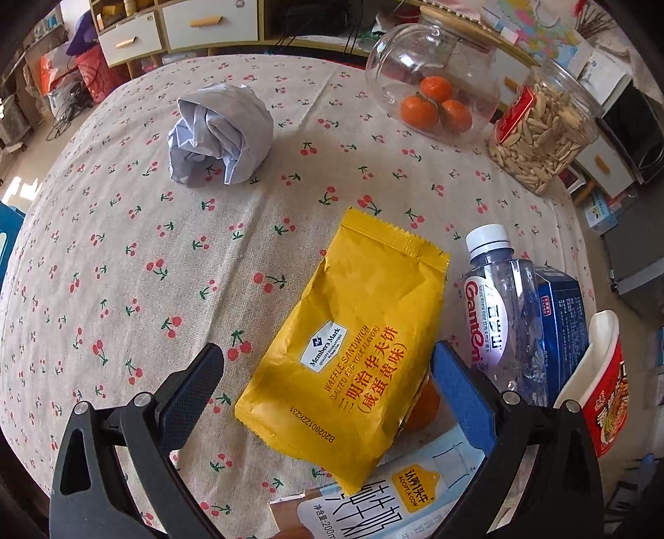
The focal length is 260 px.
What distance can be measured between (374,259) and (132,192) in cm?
19.9

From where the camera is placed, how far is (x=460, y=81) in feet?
0.519

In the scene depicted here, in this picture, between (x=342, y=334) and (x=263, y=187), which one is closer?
(x=342, y=334)

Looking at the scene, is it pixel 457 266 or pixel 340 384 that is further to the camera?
pixel 457 266

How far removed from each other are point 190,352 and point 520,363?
18.8 cm

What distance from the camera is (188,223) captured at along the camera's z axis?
155 millimetres

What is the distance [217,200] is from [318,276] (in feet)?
0.324

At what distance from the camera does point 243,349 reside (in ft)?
0.439

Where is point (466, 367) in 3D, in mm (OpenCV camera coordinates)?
(54, 36, 83)

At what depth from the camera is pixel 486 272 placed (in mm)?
128

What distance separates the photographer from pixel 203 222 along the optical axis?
6.16 inches

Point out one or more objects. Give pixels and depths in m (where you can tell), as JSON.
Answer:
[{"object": "cherry-print cloth", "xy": [125, 257], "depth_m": 0.142}, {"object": "yellow snack bag", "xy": [353, 344], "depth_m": 0.107}, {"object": "crumpled paper ball", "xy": [220, 133], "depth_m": 0.116}, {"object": "water bottle", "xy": [502, 315]}]

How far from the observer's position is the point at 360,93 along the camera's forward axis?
0.229 metres

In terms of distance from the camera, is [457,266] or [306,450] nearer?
[306,450]

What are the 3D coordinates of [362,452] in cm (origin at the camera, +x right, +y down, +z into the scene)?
(1.5, 7.6, 9.0)

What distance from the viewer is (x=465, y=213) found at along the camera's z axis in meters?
0.189

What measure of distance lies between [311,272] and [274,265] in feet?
0.074

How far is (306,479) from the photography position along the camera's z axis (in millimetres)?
114
